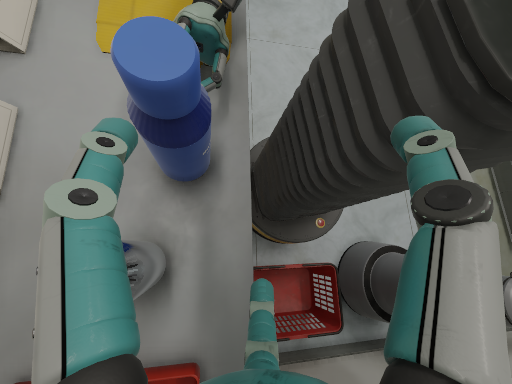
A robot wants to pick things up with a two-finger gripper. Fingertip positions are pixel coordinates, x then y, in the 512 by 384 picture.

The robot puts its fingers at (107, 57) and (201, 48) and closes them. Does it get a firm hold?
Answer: Yes

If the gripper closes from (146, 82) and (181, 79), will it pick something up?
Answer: No

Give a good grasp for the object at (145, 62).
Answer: [[112, 86], [211, 76]]

